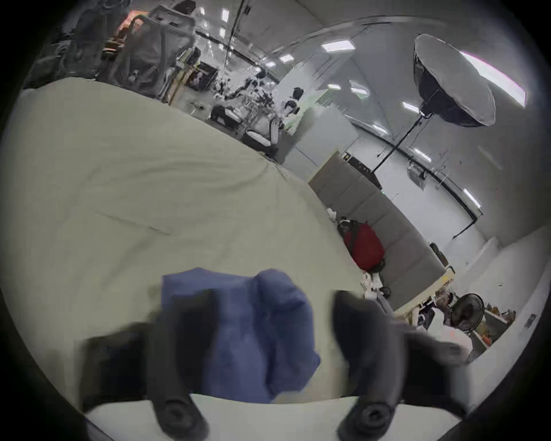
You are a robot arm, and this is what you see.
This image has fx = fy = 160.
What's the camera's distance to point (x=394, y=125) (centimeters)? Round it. Approximately 582 cm
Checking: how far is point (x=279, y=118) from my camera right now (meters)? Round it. Approximately 2.54 m
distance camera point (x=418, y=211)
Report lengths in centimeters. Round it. Approximately 460 cm
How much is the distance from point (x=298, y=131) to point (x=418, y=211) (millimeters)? Approximately 5301 mm
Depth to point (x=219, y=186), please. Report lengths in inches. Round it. Approximately 16 in
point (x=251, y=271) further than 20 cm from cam Yep
